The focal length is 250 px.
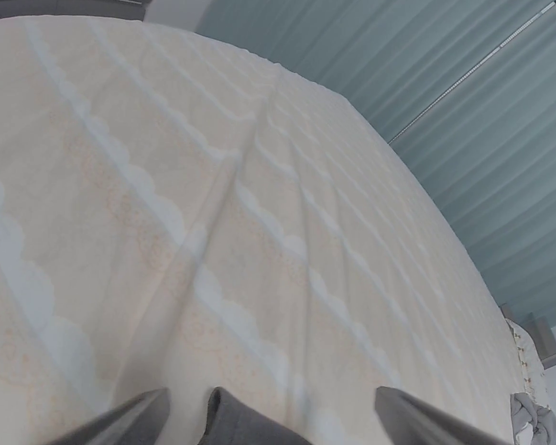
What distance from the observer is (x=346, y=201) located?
0.31 m

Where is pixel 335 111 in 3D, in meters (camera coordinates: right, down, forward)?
(0.167, -0.327, 0.706)

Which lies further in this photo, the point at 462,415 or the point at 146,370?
the point at 462,415

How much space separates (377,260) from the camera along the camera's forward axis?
26.7 cm

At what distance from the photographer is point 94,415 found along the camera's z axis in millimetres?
56

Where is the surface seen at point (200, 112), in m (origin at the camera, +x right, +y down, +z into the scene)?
(-0.073, -0.109, 0.231)

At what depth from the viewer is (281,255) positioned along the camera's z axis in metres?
0.17

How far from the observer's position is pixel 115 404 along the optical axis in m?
0.06

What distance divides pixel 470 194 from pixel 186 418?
1643mm

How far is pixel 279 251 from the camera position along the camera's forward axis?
17.1cm

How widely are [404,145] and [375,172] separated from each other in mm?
1020

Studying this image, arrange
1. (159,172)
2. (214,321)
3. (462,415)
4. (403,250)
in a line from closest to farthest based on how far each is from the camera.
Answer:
1. (214,321)
2. (159,172)
3. (462,415)
4. (403,250)

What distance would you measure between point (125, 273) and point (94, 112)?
128 millimetres

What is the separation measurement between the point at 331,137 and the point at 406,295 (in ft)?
1.04

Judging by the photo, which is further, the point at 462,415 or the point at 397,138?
the point at 397,138

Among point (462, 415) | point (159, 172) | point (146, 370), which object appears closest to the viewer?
point (146, 370)

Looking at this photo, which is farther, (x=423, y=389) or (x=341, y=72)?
(x=341, y=72)

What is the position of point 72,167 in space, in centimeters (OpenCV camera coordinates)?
(-11.0, -3.5, 11.1)

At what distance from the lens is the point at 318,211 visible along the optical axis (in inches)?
9.60

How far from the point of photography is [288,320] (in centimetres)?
13.8

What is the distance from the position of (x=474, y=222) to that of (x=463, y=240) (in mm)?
128

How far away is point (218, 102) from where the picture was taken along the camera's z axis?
0.27 metres

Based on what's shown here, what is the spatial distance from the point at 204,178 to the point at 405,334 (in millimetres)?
232
